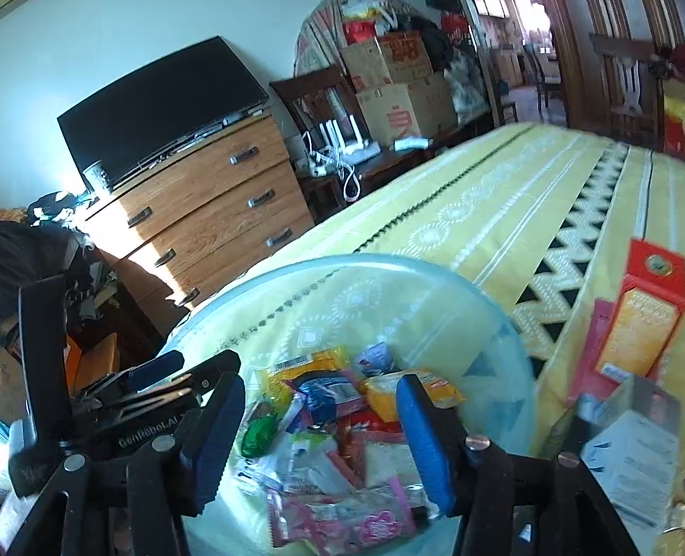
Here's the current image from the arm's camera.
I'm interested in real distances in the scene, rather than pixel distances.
### distance point (451, 251) and point (334, 533)
45.8 cm.

### Can you see whether point (334, 533) or point (560, 259) is farther from the camera?
Point (560, 259).

### How far is point (428, 334) from where the picture was taken?
40.5 cm.

### How far away does point (449, 128) sit from the point where this was shot?
158.9 cm.

### In this photo, does point (451, 251) lie less than 110 cm from the point the shot was taken from?
Yes.

### Under 65 cm from the camera, point (74, 104)?
No.

### What distance separates point (179, 304) from the camera?
109.2 cm.

### Please estimate how far point (560, 259) lies from point (428, 334).
26.7 cm.

